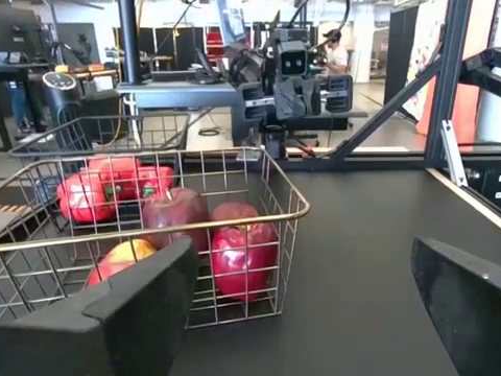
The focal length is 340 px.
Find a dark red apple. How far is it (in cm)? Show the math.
Pixel: (230, 256)
Edges: (212, 261), (276, 261)
Apparent span = 276 - 212 = 64 px
Actual span: about 6.3 cm
Distance from the camera = focal length * actual span / apparent span = 340 * 6.3 / 64 = 33.5 cm
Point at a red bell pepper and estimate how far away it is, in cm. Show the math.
Pixel: (87, 200)
Edges: (78, 173), (91, 222)
Apparent span = sqrt((91 - 78)^2 + (222 - 173)^2) = 51 px
Actual span: about 7.5 cm
Distance from the camera = focal length * actual span / apparent span = 340 * 7.5 / 51 = 50.0 cm
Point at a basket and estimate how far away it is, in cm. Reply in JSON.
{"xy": [21, 265], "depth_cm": 41.5}
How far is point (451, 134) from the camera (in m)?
0.701
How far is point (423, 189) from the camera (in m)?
0.631
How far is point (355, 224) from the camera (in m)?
0.502
